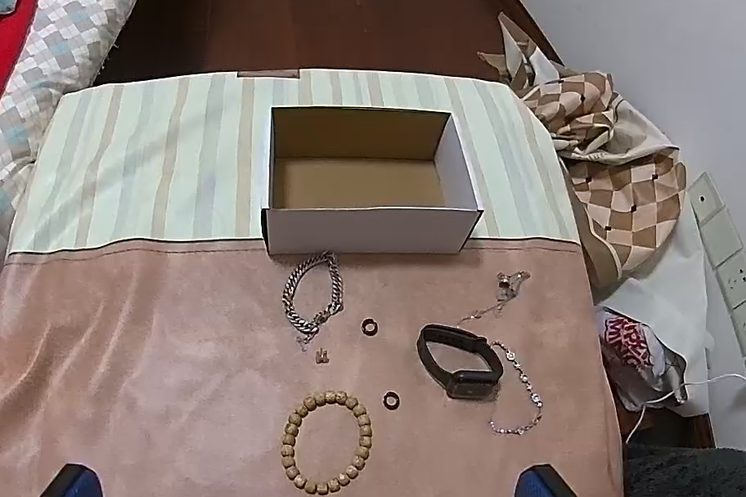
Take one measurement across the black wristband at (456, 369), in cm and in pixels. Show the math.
Physical span: about 5.5 cm
Edge pixels: (451, 397), (465, 330)
Span in the image = sqrt((465 - 451)^2 + (397 - 330)^2) = 68 px
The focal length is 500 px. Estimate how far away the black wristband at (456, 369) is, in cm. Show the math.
Distance from the camera = focal length * physical span / span in the image = 500 * 5.5 / 68 = 40.4 cm
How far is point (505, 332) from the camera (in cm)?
41.2
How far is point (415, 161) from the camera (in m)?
0.480
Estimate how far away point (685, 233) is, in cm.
74.2
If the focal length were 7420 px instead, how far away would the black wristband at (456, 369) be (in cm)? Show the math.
Distance from the camera = focal length * physical span / span in the image = 7420 * 5.5 / 68 = 600.1 cm
